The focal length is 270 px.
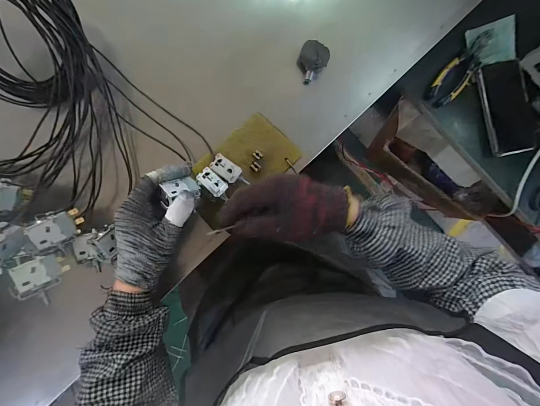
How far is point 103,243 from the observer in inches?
13.60

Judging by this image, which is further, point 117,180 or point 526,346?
point 117,180

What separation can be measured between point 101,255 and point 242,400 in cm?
25.8

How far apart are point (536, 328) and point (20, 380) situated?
1193 mm

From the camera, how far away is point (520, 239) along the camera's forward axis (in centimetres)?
59.9

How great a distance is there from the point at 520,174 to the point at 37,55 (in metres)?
0.809

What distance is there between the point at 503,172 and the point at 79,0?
30.13 inches

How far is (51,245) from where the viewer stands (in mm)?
332

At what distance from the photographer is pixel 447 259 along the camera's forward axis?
1.008ft

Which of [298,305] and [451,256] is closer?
[298,305]

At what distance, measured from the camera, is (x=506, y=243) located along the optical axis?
2.243 ft

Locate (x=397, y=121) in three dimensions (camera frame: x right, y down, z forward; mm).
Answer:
(262, -168, 562)

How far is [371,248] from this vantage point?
0.314m

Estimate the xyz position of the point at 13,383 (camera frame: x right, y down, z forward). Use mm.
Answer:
(-740, 520, 786)

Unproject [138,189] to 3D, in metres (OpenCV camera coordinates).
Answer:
(-0.152, -0.016, 0.316)

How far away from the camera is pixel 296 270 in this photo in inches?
17.82

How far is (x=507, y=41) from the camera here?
1.601ft

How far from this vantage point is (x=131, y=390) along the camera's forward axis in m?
0.293

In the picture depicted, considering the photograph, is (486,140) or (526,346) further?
(486,140)

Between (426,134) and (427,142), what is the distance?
0.056 ft

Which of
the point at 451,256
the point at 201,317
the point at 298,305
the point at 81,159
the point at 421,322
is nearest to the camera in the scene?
the point at 421,322

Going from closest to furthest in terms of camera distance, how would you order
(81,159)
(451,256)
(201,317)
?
1. (451,256)
2. (81,159)
3. (201,317)

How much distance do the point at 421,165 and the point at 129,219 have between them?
606mm
